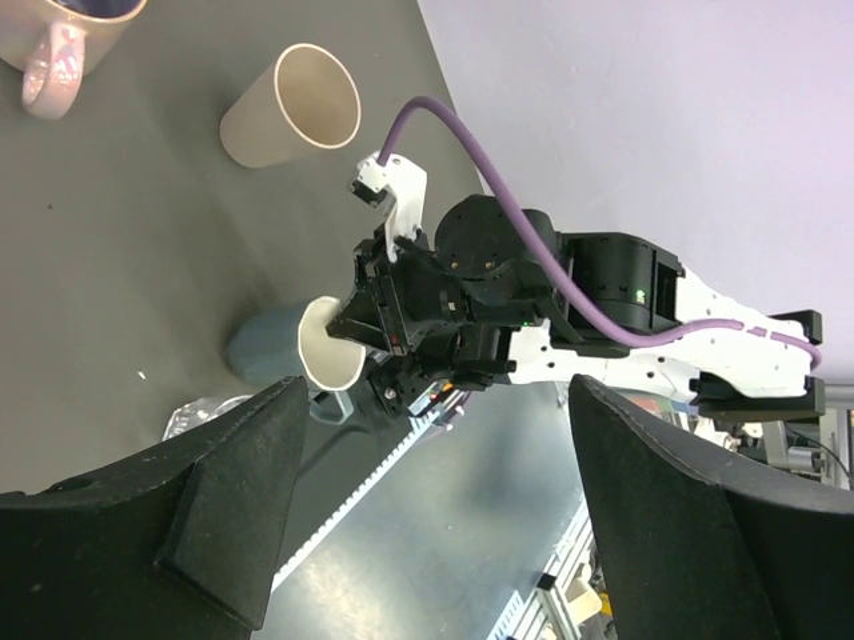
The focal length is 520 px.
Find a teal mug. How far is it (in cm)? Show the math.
Position in the image: (307, 350)
Opposite edges: (250, 318), (359, 376)
Span in the image = sqrt((359 - 250)**2 + (376 - 318)**2) = 123 px
Physical span ~ 12.0 cm
Distance = focal length * physical span / span in the image = 520 * 12.0 / 123 = 50.7 cm
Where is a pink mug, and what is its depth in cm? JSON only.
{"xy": [52, 52], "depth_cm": 33.0}
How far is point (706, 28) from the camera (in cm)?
60.0
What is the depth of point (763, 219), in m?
0.665
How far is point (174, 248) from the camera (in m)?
0.472
